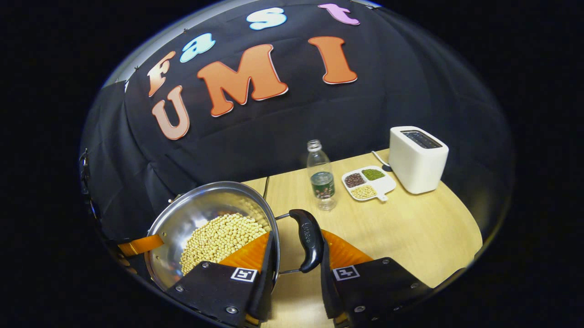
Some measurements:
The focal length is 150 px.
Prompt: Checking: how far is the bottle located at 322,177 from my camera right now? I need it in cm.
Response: 35.8 cm

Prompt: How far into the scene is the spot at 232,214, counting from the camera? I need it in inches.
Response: 9.3 in

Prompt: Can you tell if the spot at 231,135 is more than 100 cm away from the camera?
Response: nope

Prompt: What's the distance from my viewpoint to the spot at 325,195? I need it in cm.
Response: 38.1 cm

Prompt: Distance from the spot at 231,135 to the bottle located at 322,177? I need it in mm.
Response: 510 mm

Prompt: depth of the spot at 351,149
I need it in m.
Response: 0.714 m

